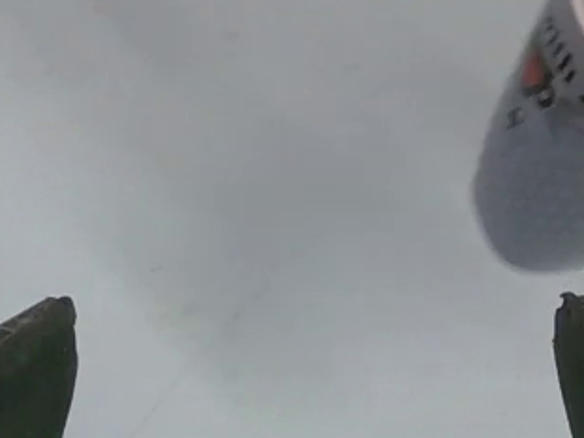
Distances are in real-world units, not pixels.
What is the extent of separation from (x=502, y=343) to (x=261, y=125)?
0.17 m

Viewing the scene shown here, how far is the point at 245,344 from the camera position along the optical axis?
1.369 ft

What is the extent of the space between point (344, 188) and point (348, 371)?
0.320 feet

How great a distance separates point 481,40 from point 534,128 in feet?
0.90

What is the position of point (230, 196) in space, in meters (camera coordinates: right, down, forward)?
(-0.033, -0.012, 0.437)

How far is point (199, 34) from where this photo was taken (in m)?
0.46

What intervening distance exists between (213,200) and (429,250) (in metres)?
0.12

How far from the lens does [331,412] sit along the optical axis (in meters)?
0.41

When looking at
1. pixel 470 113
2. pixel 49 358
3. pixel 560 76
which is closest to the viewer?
pixel 49 358

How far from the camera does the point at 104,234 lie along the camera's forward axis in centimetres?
42.9

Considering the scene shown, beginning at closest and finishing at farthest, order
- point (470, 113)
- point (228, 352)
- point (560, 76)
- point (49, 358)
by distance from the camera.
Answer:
point (49, 358)
point (560, 76)
point (228, 352)
point (470, 113)

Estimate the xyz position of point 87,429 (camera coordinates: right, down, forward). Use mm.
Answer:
(-101, 104, 405)

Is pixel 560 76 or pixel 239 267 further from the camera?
pixel 239 267

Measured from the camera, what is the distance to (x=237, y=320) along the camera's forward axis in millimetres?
420

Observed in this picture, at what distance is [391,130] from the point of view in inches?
17.68

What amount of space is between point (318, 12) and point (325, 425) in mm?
231

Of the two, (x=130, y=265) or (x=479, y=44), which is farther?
(x=479, y=44)

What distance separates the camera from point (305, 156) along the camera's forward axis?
1.456ft

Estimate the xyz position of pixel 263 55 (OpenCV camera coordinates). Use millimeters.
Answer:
(-15, -92, 458)

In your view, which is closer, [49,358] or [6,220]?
[49,358]

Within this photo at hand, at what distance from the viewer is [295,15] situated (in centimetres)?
46.5

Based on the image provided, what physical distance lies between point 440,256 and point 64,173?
0.675 feet

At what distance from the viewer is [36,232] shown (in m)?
0.43
